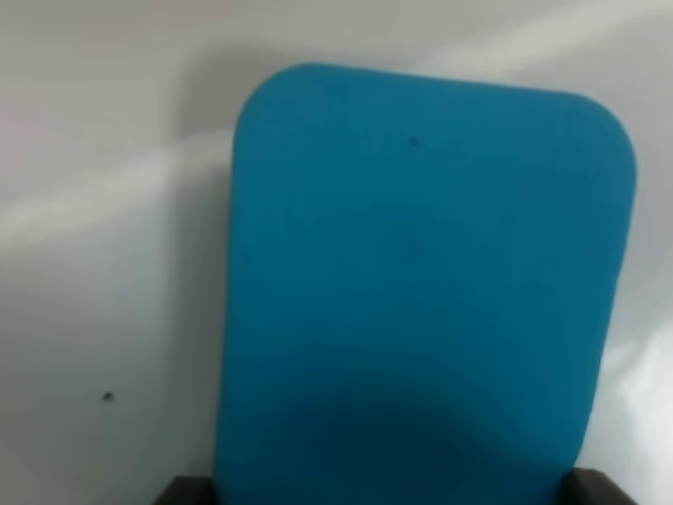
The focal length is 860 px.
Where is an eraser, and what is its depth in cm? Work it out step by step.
Location: (421, 357)
Opposite edges: (223, 371), (592, 394)
Apparent size = √((592 - 223)² + (394 - 371)²) = 370 px
Real size ≈ 4.6 cm
Distance from the camera = focal length × real size / apparent size = 860 × 4.6 / 370 = 10.7 cm
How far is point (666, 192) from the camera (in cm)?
12.7
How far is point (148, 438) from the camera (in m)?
0.121
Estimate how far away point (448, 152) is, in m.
0.101
